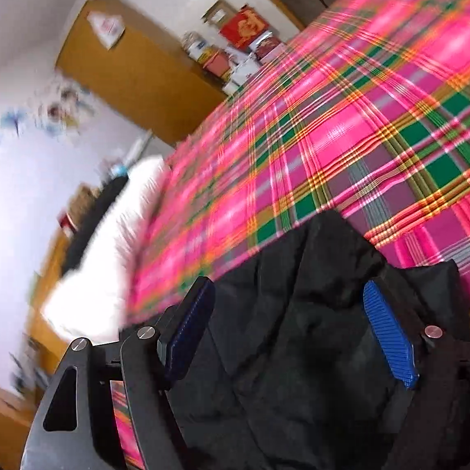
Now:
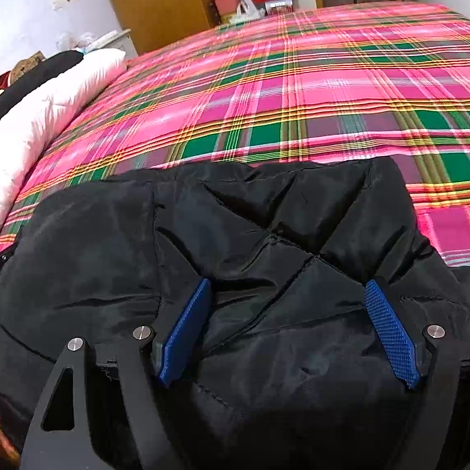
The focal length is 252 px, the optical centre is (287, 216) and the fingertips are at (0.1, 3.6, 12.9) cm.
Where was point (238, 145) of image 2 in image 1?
[290, 222]
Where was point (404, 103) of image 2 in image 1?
[389, 127]
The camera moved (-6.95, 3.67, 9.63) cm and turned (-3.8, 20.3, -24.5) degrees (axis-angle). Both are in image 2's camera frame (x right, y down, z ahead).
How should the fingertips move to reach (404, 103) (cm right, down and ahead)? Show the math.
Same point in image 1: (389, 127)
Lens distortion: noticeable, but triangulation still works here
Corrected for the turn = (389, 127) rotated by (3.8, -20.3, 24.5) degrees = (326, 147)
Parallax in x = 326 − 404 = -78 px
Pixels from centre = 326 − 287 = 39 px
Depth = (focal length × move right − pixels from centre × move ahead) / parallax = (252 × (-6.95) − 39 × 9.63) / (-78) = (-1751.4 − 375.57) / (-78) = -2126.97 / (-78) = 27.3 cm
Right of the camera ≈ 14.9 cm
Down from the camera ≈ -14.5 cm
Offset = (right, down, depth) − fingertips = (14.9, -14.5, 27.3) − (0.1, 3.6, 12.9) = (14.8, -18.1, 14.4) cm
Between the fingers? no
